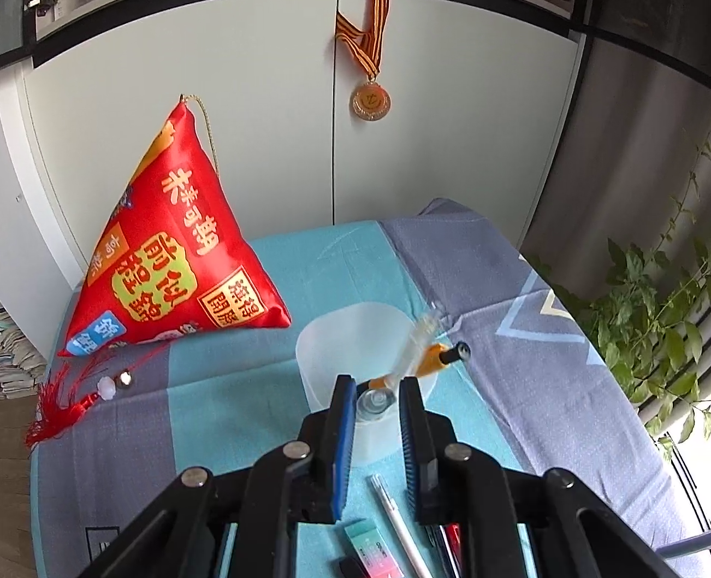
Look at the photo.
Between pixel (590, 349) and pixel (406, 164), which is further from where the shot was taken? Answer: pixel (406, 164)
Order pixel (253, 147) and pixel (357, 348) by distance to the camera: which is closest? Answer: pixel (357, 348)
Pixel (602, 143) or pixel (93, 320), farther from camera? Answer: pixel (602, 143)
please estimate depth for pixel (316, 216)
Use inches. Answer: 24.8
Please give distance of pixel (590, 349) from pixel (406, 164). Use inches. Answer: 18.3
